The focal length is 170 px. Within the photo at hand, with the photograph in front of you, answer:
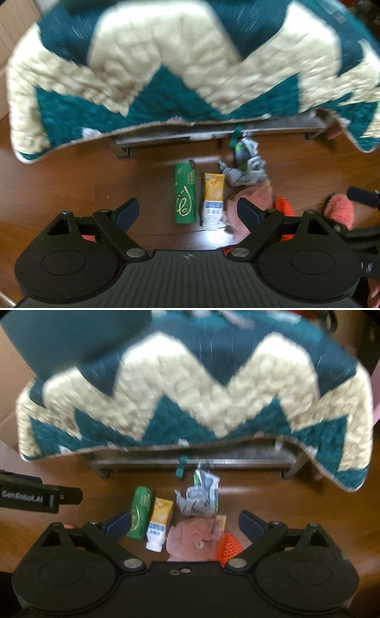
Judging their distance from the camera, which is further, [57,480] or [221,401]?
[57,480]

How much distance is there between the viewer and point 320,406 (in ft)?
0.622

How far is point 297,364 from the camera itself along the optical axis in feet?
0.461

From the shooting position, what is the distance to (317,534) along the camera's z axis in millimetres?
72

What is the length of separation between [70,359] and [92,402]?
73 millimetres

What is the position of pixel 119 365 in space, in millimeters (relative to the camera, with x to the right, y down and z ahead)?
(-77, -119, 164)

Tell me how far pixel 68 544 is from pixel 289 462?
0.412m

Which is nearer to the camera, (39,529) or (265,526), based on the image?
(265,526)

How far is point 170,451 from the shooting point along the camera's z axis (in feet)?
1.326

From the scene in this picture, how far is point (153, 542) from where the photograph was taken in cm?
38.2

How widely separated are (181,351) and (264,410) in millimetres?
130

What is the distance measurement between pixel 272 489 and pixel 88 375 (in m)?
0.468

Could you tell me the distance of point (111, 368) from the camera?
0.545ft

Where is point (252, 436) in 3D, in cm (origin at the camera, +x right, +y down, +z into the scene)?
(11.4, -5.9, 28.6)

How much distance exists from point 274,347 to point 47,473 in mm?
820

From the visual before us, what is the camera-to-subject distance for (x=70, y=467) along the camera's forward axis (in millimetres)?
559

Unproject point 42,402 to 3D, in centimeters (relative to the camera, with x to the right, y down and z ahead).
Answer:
(-23.3, -10.9, 19.7)

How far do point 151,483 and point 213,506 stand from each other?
0.188 meters

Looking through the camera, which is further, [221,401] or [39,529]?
[39,529]

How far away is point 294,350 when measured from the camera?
0.134 metres

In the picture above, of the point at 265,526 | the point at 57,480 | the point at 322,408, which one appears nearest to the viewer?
the point at 265,526

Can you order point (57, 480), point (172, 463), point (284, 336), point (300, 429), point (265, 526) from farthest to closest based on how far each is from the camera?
point (57, 480)
point (172, 463)
point (300, 429)
point (284, 336)
point (265, 526)

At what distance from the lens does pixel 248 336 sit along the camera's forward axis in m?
0.147
